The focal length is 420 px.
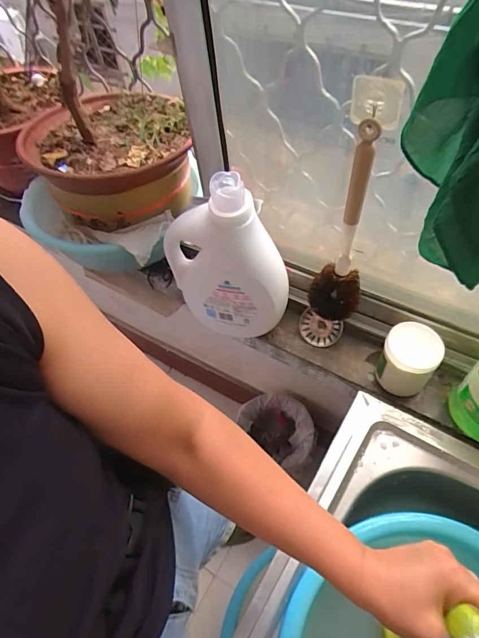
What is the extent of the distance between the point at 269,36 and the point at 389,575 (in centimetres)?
67.6

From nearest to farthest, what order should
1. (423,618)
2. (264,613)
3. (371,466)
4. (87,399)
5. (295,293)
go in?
1. (87,399)
2. (423,618)
3. (264,613)
4. (371,466)
5. (295,293)

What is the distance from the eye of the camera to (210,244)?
0.60 meters

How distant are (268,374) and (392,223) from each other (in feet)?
1.93

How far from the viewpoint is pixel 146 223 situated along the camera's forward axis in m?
0.73

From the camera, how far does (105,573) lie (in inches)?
12.92

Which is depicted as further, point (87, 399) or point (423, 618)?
point (423, 618)

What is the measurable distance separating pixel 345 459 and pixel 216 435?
350 mm

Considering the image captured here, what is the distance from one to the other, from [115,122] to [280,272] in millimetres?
415

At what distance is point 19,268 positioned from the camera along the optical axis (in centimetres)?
24.1

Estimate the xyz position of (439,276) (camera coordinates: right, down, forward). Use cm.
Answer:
(36.5, -7.8, 77.0)

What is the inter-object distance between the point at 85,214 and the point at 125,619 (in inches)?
22.91

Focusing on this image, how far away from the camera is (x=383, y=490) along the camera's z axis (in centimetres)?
67.1

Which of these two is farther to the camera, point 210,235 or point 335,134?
point 335,134

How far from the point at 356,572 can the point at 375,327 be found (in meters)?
0.44

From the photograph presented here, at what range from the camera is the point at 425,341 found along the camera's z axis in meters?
0.63

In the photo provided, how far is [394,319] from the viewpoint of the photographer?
69.0cm

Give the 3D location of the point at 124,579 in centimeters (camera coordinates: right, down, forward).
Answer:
(-9.6, 21.9, 35.3)

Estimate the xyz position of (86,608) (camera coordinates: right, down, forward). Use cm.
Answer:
(-11.2, 21.2, 30.9)

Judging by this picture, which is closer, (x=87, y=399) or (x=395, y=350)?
(x=87, y=399)

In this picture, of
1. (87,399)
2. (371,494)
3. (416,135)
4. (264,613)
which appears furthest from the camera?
(371,494)

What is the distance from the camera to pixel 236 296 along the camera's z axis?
666 mm

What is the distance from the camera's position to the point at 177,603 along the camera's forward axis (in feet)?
1.30
